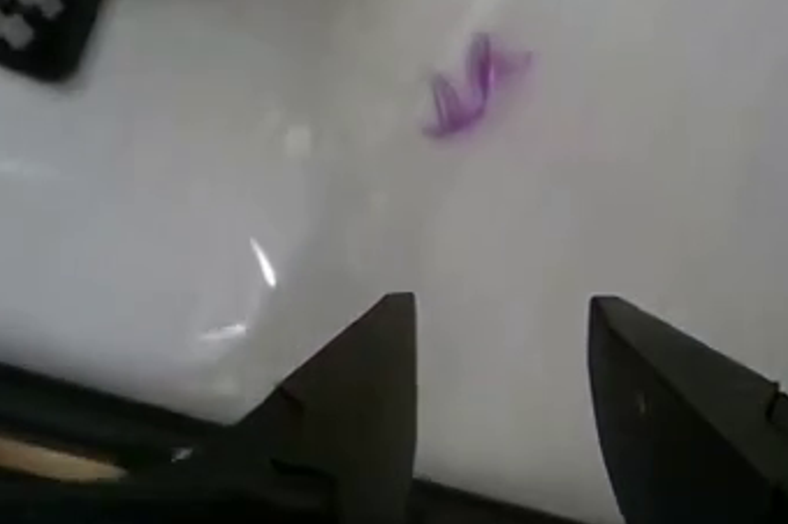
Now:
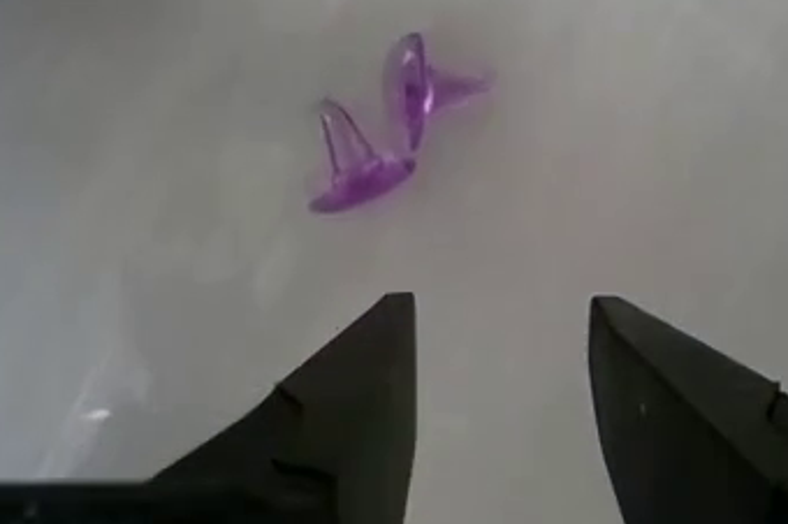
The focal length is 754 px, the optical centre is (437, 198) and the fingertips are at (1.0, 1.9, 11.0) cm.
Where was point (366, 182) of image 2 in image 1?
[457, 120]
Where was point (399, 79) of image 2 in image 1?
[475, 62]
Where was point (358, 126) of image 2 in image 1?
[453, 88]
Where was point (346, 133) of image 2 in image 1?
[446, 91]
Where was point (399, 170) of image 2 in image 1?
[476, 114]
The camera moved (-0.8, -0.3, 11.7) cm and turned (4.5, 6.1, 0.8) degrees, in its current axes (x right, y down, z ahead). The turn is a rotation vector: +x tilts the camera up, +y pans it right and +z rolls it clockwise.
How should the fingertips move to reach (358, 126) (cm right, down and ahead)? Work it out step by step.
Same point in image 1: (453, 88)
Lens distortion: small, but the point shifts too little to triangulate reliably
Depth by eye ≈ 16.6 cm
Right of the camera = (x - centre x) × depth / focal length = (358 - 437) × 16.6 / 754 = -1.7 cm
Down from the camera = (y - centre y) × depth / focal length = (126 - 198) × 16.6 / 754 = -1.6 cm
Offset = (right, down, depth) - fingertips = (-1.7, -1.6, 16.6) - (1.0, 1.9, 11.0) = (-2.7, -3.5, 5.6) cm
If I closed now, would that point be between the fingertips? no
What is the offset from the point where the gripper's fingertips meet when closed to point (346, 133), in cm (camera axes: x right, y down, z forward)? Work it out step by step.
Same point in image 1: (446, 91)
Lens distortion: small, but the point shifts too little to triangulate reliably
Depth by eye ≈ 16.5 cm
Right of the camera = (x - centre x) × depth / focal length = (346 - 437) × 16.5 / 754 = -2.0 cm
Down from the camera = (y - centre y) × depth / focal length = (133 - 198) × 16.5 / 754 = -1.4 cm
Offset = (right, down, depth) - fingertips = (-2.0, -1.4, 16.5) - (1.0, 1.9, 11.0) = (-3.0, -3.3, 5.5) cm
If I closed now, would that point be between the fingertips? no
